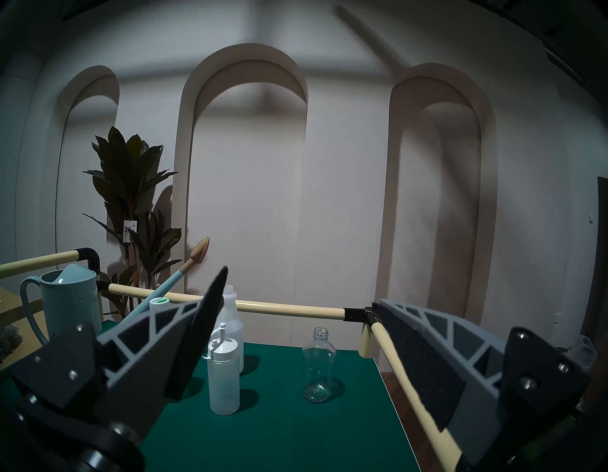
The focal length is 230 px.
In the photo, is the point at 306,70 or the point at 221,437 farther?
the point at 306,70

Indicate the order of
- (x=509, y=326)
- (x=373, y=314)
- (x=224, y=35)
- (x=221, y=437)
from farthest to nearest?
(x=509, y=326), (x=224, y=35), (x=373, y=314), (x=221, y=437)

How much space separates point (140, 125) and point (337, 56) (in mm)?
1324

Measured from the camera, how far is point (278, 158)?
5.066 ft

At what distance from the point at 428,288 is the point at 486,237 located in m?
0.541

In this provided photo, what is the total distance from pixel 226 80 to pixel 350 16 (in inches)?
37.49

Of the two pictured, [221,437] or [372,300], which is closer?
[221,437]

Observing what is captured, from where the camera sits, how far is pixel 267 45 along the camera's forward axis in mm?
1307

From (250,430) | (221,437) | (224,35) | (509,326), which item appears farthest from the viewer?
(509,326)

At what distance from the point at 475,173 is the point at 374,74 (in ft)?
3.310

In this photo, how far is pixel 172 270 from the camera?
144.3 cm

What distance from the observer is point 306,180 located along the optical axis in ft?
4.505

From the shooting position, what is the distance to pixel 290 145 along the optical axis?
153.7 cm

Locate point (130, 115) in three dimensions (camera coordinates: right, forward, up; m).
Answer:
(-1.122, 1.332, 0.791)

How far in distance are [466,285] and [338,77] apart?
66.64 inches

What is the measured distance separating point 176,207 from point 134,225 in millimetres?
277

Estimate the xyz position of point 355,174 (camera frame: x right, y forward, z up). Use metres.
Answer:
(0.329, 1.368, 0.369)

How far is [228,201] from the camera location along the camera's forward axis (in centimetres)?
157.2

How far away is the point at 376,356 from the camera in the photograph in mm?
1645

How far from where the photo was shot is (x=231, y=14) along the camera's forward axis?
1285 millimetres

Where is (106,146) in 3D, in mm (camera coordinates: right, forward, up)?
(-990, 1019, 455)

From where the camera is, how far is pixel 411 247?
62.49 inches

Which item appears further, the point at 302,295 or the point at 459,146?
the point at 459,146
